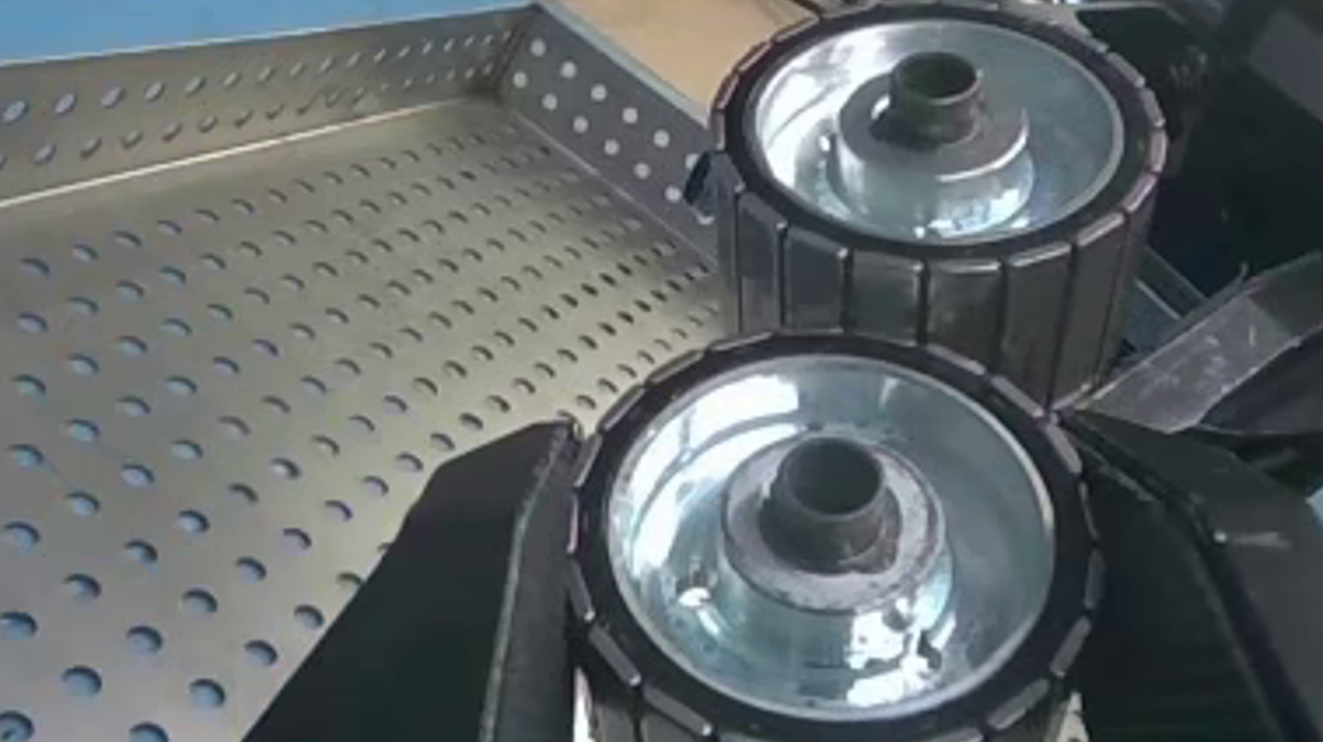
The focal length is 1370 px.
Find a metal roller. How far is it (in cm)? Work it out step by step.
Pixel: (827, 586)
Edge pixels: (577, 599), (1083, 637)
Size in the image = √((1083 - 577)² + (637 - 599)²) = 507 px
Real size ≈ 3.4 cm
Distance from the camera = focal length · real size / size in the image = 1370 · 3.4 / 507 = 9.2 cm
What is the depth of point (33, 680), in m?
0.213
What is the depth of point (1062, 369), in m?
0.112
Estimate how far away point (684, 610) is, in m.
0.096
